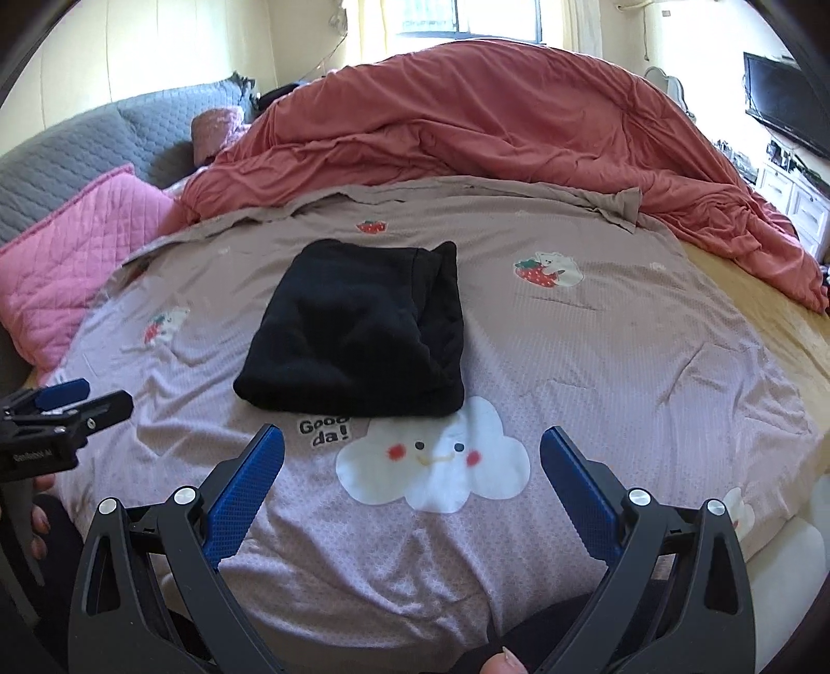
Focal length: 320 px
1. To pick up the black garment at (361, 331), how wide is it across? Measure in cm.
Approximately 19.4 cm.
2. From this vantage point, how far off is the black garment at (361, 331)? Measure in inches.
Approximately 10.6 in.
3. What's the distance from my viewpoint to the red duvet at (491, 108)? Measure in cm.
Approximately 58.8 cm.
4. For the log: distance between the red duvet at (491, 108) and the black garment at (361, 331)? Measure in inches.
Approximately 26.3 in.
